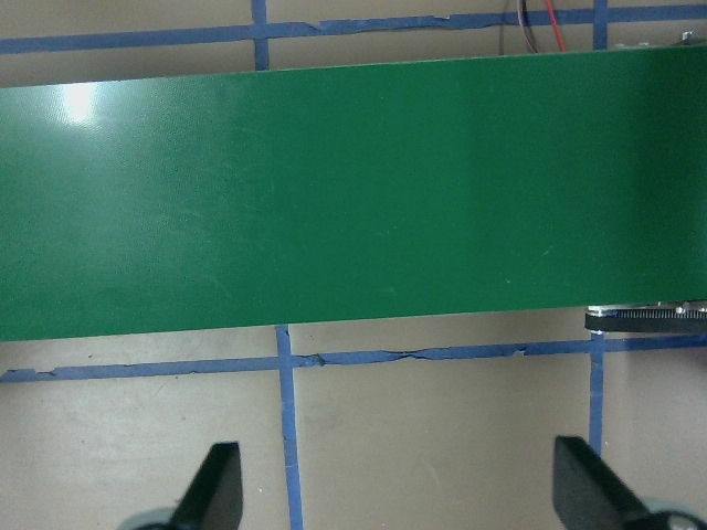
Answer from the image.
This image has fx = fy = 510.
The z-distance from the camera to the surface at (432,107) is 297 mm.
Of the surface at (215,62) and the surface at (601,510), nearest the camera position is the surface at (601,510).
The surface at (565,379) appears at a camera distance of 394 mm.
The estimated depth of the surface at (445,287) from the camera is 310 mm.
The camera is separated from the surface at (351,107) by 296 mm.
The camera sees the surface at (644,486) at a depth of 406 mm.
